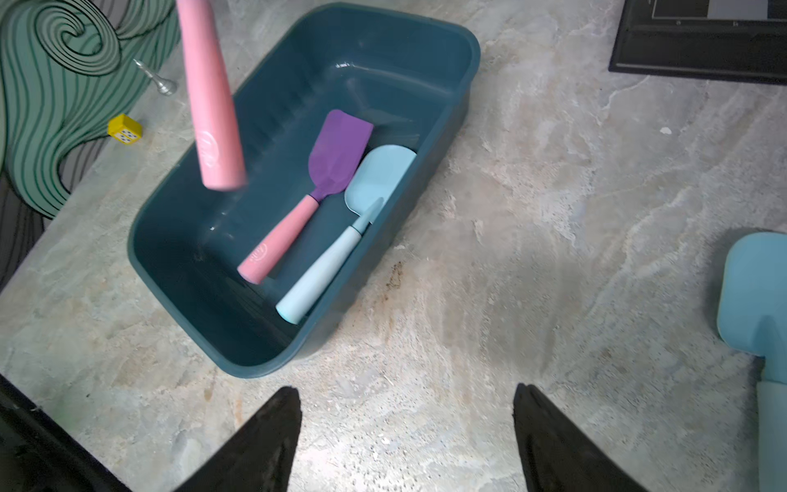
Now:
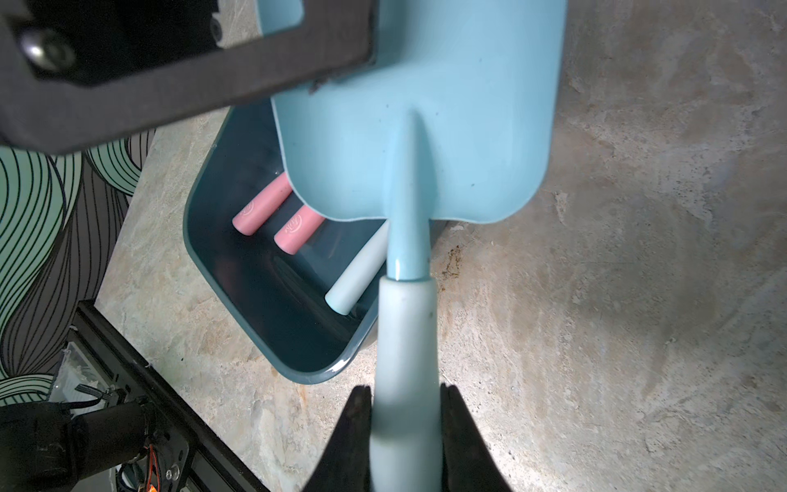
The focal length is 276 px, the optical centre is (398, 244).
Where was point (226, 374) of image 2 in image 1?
[145, 406]
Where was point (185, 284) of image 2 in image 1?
[107, 309]
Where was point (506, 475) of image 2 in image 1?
[438, 463]
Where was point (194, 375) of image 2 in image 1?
[101, 412]
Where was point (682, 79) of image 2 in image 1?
[550, 148]
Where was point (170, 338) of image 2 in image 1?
[75, 371]
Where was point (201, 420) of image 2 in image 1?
[102, 466]
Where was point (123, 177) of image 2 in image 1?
[46, 198]
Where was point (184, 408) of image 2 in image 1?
[79, 456]
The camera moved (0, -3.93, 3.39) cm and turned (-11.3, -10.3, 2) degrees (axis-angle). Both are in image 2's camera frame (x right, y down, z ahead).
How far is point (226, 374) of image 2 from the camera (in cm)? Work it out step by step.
In image 1: (145, 406)
Lens distortion: small, but non-square pixels can throw off triangulation
Estimated depth ≈ 31.8 cm
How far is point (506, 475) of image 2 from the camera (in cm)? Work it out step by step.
In image 1: (438, 463)
Lens distortion: small, but non-square pixels can throw off triangulation
Estimated depth ≈ 19.2 cm
